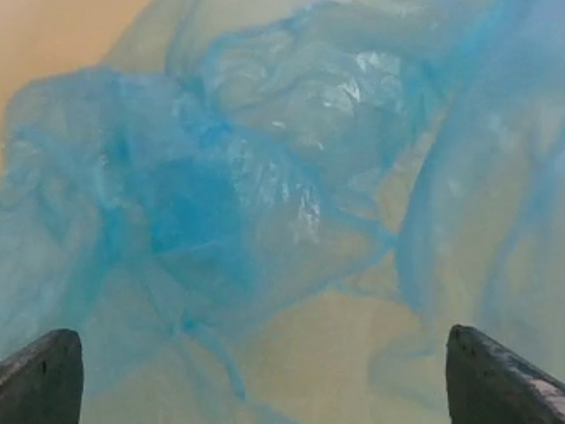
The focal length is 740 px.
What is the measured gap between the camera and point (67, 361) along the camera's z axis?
13.5 centimetres

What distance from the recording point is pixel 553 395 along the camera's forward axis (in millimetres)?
104

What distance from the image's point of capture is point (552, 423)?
9.3 centimetres

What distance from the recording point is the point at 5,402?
0.341ft
